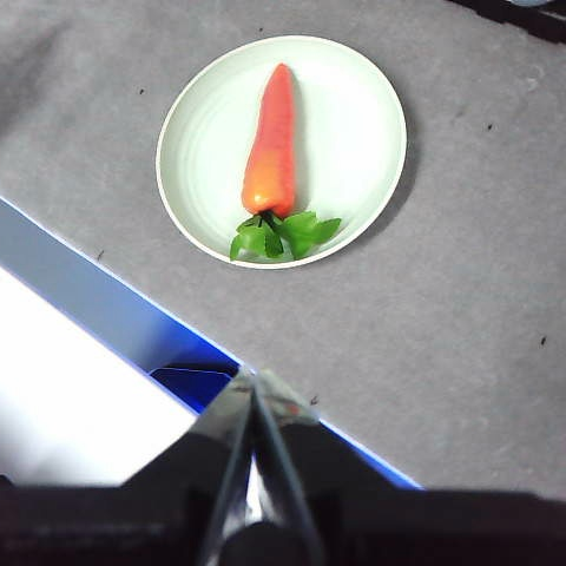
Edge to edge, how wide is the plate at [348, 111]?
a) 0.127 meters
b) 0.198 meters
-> b) 0.198 meters
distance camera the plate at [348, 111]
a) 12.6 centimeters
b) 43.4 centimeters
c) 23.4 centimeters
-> b) 43.4 centimeters
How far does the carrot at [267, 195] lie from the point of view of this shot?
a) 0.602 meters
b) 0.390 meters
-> b) 0.390 meters
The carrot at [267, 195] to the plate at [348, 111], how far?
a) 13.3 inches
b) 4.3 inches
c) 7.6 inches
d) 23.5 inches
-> b) 4.3 inches
